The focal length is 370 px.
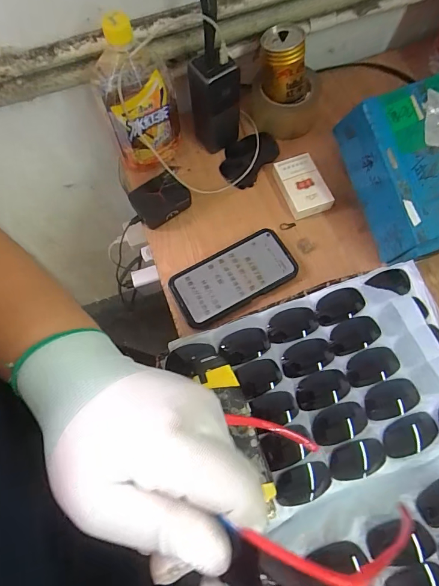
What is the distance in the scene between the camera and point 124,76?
497 mm

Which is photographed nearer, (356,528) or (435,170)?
(356,528)

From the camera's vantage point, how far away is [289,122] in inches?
22.61

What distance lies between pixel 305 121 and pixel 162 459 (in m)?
0.559

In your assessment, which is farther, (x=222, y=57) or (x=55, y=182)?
(x=55, y=182)

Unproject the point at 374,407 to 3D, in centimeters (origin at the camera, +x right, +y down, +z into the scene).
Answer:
(16.2, 11.9, 38.6)

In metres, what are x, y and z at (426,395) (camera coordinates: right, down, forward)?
(0.205, 0.102, 0.366)

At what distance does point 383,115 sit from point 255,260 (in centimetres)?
22.5

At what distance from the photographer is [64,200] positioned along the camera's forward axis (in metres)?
0.723

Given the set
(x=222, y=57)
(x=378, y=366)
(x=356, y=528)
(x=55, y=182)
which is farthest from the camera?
(x=55, y=182)

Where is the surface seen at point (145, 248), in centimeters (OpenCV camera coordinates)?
(-12.3, -7.4, 61.6)

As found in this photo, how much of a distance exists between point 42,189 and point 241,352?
0.523 meters

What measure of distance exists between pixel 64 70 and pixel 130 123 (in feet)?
0.350

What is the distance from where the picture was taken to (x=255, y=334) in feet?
1.332

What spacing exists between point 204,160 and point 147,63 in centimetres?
14.7

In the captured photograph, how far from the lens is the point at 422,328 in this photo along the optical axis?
0.388 meters

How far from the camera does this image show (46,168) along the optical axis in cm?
65.0

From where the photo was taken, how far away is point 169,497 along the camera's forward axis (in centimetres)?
15.6

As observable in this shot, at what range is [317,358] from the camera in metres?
0.408

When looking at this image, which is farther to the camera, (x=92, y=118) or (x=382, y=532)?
(x=92, y=118)

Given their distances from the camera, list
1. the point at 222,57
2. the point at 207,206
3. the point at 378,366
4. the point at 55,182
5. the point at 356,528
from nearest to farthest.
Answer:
the point at 356,528, the point at 378,366, the point at 222,57, the point at 207,206, the point at 55,182

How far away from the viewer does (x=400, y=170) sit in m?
0.419

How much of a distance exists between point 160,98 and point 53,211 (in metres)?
0.391
